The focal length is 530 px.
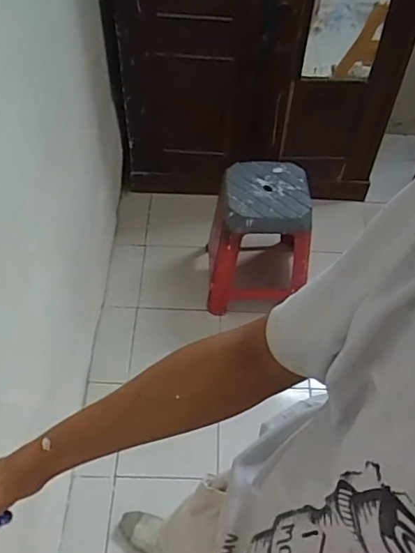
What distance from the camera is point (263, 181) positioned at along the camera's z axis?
170.2 centimetres

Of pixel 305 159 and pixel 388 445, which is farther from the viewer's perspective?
pixel 305 159

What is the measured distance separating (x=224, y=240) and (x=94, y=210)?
638mm

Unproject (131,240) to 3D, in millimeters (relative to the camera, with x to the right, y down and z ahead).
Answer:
(-299, -143, 2113)

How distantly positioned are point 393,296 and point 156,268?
1939 mm

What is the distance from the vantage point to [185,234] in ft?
7.13

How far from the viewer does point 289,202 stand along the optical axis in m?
1.66

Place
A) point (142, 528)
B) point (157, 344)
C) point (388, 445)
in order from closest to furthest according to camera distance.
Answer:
point (388, 445)
point (142, 528)
point (157, 344)

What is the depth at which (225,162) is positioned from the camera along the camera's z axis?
7.356ft

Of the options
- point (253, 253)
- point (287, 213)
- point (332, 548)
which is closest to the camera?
point (332, 548)

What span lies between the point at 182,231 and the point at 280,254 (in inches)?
16.16

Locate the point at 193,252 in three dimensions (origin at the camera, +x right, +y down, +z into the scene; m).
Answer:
(-0.056, -0.098, 2.152)

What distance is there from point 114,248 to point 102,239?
0.06m

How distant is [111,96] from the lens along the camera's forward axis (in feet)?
6.17

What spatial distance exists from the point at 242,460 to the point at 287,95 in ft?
6.08

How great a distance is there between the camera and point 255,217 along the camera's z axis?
162.0 centimetres

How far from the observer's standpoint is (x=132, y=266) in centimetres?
205.8

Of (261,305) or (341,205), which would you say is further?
(341,205)

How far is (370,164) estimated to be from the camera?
2228mm

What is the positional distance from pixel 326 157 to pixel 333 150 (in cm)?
4.2

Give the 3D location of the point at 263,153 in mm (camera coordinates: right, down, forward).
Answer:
(250, -552, 2391)

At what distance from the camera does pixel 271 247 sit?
2116 mm

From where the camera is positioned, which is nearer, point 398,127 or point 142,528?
point 142,528
